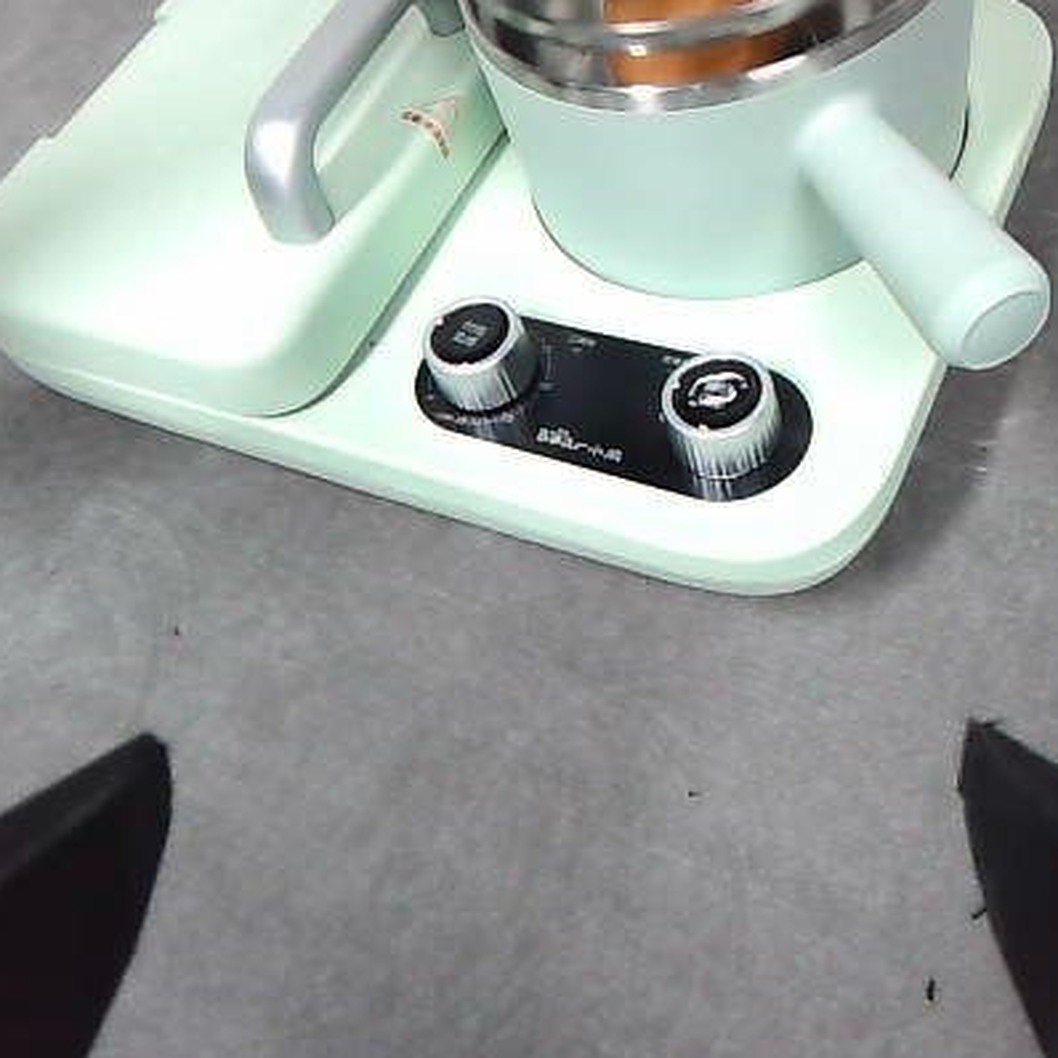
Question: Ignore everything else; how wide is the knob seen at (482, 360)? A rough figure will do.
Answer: about 33 millimetres

